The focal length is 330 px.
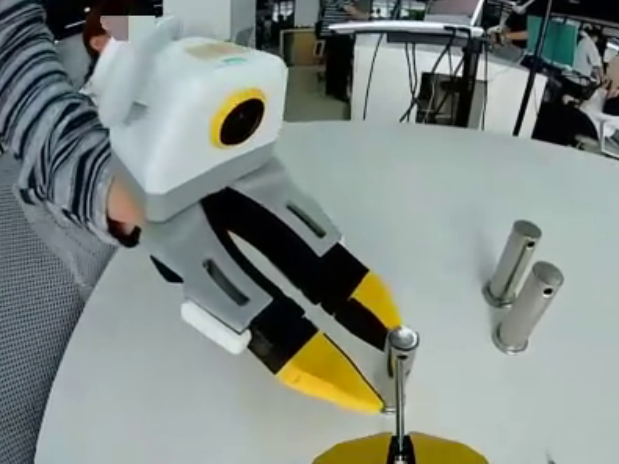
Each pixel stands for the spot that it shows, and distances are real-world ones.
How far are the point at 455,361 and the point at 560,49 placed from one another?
5.700 ft

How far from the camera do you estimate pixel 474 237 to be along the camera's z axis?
10.49 inches

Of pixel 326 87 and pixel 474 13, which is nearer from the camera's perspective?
pixel 474 13

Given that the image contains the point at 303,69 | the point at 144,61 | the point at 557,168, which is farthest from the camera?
the point at 303,69

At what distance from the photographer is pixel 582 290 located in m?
0.204

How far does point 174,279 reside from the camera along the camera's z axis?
0.138m

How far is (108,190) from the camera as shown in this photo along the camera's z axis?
0.484 feet

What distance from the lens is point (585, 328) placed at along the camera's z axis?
17.5 cm

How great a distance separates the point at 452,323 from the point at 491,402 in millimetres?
60

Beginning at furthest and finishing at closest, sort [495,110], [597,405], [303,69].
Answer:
[303,69]
[495,110]
[597,405]

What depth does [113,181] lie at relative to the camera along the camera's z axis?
145 millimetres

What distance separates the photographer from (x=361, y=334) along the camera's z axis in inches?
6.26

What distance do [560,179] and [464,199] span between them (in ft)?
0.639

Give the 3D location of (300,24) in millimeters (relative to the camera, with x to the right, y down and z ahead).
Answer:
(-314, -3086, 4246)

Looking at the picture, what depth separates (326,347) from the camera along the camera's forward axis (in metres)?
0.130

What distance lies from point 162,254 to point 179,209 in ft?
0.065

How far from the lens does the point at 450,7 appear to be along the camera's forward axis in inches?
21.00

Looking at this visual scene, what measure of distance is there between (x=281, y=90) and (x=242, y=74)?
21 millimetres

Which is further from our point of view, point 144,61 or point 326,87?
point 326,87

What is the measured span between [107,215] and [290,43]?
5.083 m

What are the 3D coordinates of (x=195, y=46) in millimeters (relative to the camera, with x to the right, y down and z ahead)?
(-50, -76, 115)

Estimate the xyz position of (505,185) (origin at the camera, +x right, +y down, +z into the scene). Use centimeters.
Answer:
(22.5, -6.3, 34.1)
